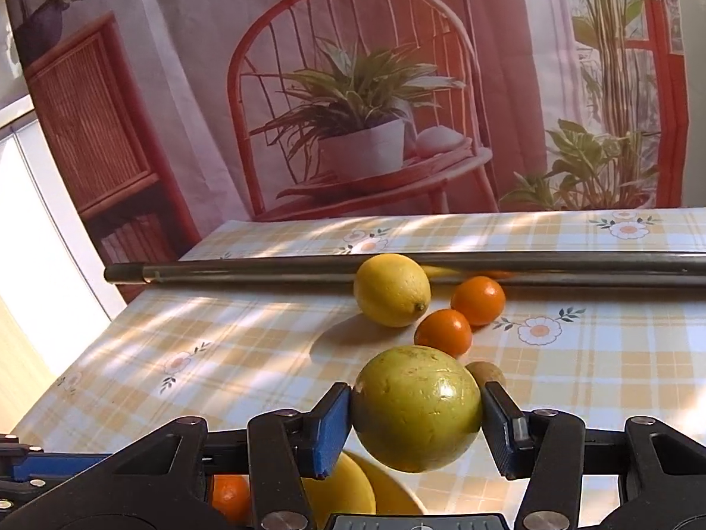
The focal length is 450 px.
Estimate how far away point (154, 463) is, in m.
0.068
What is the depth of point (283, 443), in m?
0.082
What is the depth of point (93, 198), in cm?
60.6
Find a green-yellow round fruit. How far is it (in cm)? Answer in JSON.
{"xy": [415, 408], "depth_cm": 12.5}
